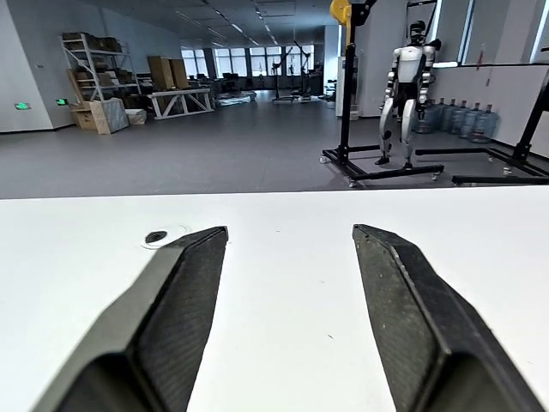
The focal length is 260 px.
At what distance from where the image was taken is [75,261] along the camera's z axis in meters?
0.303

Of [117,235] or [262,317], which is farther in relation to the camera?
[117,235]

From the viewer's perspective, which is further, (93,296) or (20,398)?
(93,296)

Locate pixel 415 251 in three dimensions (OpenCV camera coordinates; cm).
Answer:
(3.5, 0.9, 7.0)

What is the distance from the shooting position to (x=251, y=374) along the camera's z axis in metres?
0.182

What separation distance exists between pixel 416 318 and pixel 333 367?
15.2 centimetres

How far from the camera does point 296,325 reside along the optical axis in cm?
21.5

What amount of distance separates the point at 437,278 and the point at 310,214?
1.048 ft

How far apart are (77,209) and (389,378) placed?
20.30 inches

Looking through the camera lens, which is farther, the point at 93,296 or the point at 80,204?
the point at 80,204

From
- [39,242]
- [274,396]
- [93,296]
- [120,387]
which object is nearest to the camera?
[120,387]

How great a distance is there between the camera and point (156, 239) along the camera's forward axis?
339 mm

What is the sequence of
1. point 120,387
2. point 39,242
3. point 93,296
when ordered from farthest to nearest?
point 39,242, point 93,296, point 120,387

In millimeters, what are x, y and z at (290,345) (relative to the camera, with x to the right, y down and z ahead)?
(4, 98, 200)

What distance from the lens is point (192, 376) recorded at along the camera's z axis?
0.228 feet

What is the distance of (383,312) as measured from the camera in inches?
2.91

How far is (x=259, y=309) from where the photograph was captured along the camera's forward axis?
23.1 cm

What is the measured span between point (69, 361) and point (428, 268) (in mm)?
78

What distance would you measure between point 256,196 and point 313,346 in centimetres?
28.8

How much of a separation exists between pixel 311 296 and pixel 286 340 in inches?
1.98

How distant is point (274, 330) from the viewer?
0.212 m

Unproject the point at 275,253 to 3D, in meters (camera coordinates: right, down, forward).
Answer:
(-0.011, 0.041, 0.301)

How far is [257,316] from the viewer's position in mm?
225
